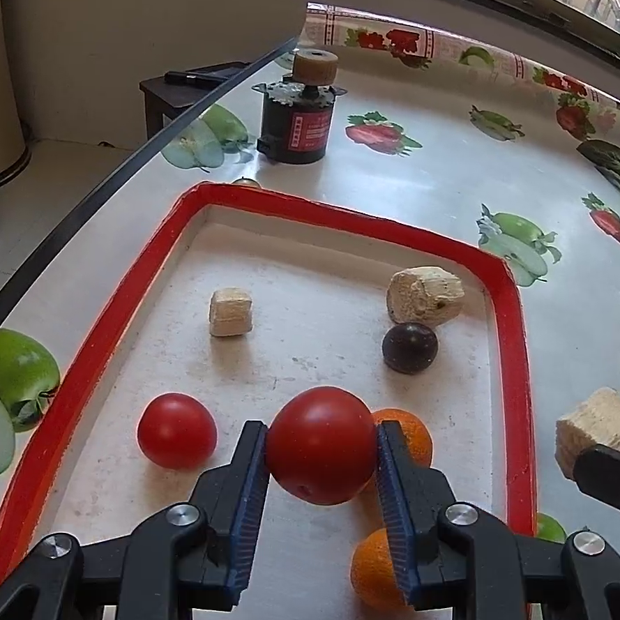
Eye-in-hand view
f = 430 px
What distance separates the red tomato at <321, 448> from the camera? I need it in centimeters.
10.5 cm
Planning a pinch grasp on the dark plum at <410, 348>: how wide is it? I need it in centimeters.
2.9 cm
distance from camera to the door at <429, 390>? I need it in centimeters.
I don't see a door.
